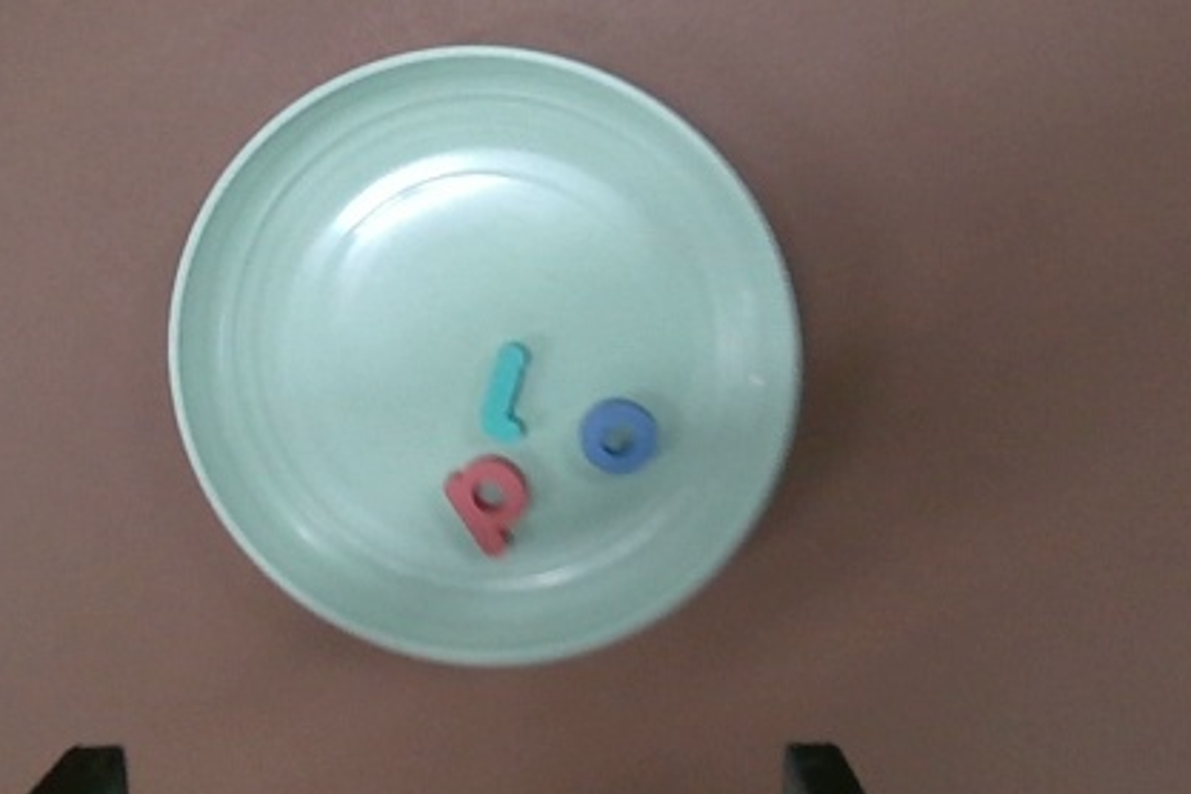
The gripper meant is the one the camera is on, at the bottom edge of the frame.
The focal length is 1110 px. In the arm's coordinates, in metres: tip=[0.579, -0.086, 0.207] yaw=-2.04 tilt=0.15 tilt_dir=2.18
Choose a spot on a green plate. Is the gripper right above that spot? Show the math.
Green plate: pixel (367, 264)
Going straight down, the gripper lands at: (543, 397)
Error right in the image ~ -0.057 m
Error up in the image ~ 0.045 m
Image right, in the arm's axes = (cos(yaw), sin(yaw)) = (cos(-2.04), sin(-2.04)) = (-0.452, -0.892)
Image up, in the arm's axes = (-sin(yaw), cos(yaw)) = (0.892, -0.452)
Move = error right * image right + error up * image up = -0.057 * (-0.452, -0.892) + 0.045 * (0.892, -0.452) = (0.066, 0.031) m
Goal = tip + move = (0.579, -0.086) + (0.066, 0.031) = (0.645, -0.055) m
Length of the move = sqrt(0.066**2 + 0.031**2) = 0.073 m
Lined up (within 0.02 m)? 0.073 >= 0.02, so no
